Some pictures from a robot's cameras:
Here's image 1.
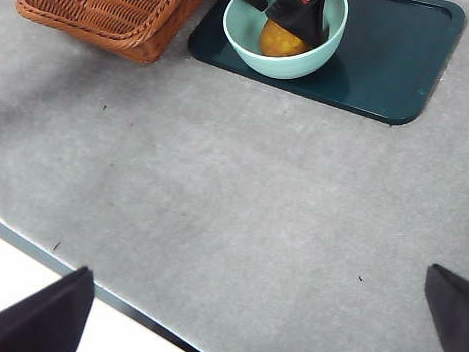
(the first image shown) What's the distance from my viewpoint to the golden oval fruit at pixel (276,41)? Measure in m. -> Approximately 0.433 metres.
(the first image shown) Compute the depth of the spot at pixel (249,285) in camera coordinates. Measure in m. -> Approximately 0.371 metres.
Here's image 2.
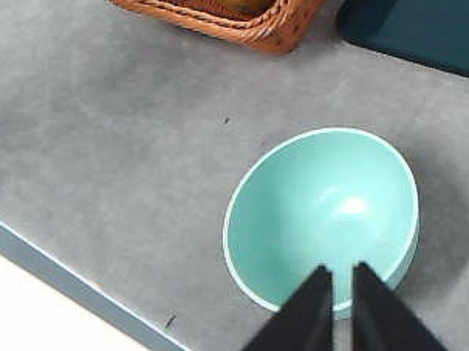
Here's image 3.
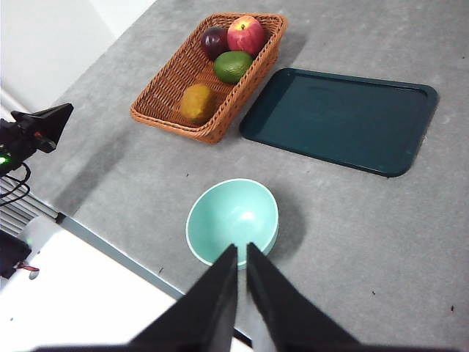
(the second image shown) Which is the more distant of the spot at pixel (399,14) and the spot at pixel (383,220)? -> The spot at pixel (399,14).
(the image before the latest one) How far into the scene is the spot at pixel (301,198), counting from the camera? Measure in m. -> Approximately 0.461 metres.
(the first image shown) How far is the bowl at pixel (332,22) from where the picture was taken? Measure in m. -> Approximately 0.439 metres.
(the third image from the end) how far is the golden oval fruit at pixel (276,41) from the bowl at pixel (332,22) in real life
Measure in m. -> Approximately 0.059 metres.
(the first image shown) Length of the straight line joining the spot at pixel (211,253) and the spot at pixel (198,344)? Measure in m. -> Approximately 0.074 metres.
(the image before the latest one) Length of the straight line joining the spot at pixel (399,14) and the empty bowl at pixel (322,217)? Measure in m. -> Approximately 0.177 metres.
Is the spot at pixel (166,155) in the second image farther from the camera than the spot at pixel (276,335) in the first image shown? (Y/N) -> Y.
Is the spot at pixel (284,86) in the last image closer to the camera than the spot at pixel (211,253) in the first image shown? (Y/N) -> N.
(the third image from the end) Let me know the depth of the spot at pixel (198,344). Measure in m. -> Approximately 0.357 metres.
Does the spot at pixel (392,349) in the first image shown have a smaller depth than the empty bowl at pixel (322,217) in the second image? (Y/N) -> Y.
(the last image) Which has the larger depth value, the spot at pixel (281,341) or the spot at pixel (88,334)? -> The spot at pixel (88,334).
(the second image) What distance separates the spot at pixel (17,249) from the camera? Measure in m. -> Approximately 0.574 metres.
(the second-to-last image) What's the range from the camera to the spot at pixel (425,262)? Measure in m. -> Approximately 0.420 metres.
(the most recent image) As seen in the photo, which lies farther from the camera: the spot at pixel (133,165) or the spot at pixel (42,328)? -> The spot at pixel (133,165).
